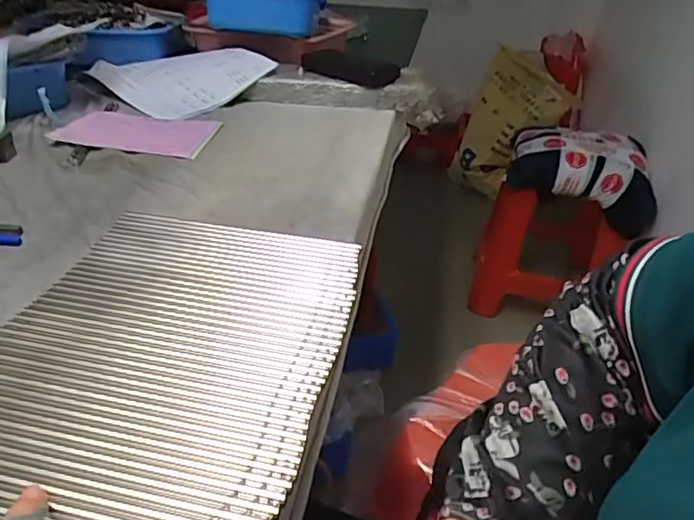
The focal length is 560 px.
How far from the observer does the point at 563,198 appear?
1409 millimetres

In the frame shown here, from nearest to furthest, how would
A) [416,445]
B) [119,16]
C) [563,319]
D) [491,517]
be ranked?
[491,517] < [563,319] < [416,445] < [119,16]

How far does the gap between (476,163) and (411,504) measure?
1658 mm

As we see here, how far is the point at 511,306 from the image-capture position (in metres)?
1.551

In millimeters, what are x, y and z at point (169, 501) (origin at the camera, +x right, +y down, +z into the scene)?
(-89, 121, 278)

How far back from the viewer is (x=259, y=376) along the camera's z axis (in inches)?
14.11

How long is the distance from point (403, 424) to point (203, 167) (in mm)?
389

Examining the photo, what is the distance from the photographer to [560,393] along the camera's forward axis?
31.6cm

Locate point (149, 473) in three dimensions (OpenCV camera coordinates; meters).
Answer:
(-0.103, 0.112, 0.292)

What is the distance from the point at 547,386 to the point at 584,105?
6.445 ft

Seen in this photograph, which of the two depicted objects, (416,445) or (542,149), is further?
(542,149)

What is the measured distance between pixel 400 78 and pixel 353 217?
37.3cm

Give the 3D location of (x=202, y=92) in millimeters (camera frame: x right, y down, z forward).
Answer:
(-213, -246, 821)

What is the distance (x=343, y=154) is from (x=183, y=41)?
1.591 feet

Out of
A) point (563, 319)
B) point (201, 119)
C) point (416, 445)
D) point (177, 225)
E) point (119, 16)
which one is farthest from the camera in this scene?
point (119, 16)

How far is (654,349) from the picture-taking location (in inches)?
11.42

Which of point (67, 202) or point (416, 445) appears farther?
point (416, 445)

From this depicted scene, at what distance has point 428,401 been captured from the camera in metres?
0.712

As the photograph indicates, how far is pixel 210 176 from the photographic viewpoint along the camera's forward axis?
2.003 ft

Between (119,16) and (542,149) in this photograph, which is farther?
(542,149)

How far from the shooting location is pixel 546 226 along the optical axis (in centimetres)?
143.7

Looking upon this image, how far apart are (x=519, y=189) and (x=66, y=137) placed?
3.500 feet

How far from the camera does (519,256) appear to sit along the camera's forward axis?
147.1 cm
